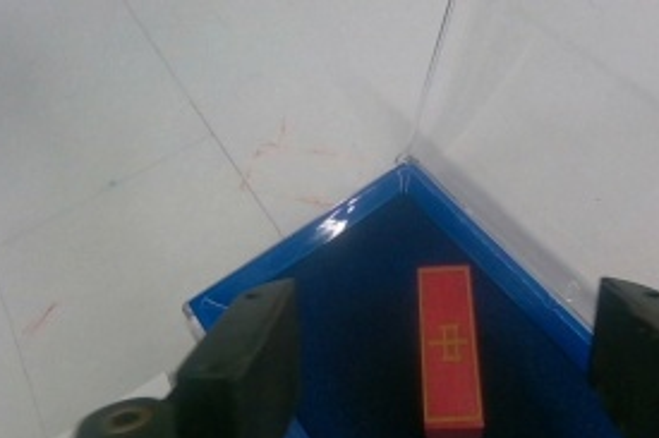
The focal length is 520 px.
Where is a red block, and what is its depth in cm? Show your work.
Position in the image: (449, 360)
Endpoints: (420, 366), (480, 364)
Apparent size = √((480 - 420)² + (366 - 364)²) = 60 px
Actual size ≈ 1.0 cm
Distance = focal length · actual size / apparent size = 520 · 1.0 / 60 = 8.7 cm
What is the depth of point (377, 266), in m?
0.153
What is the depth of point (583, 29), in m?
0.216
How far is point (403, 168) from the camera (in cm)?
16.6
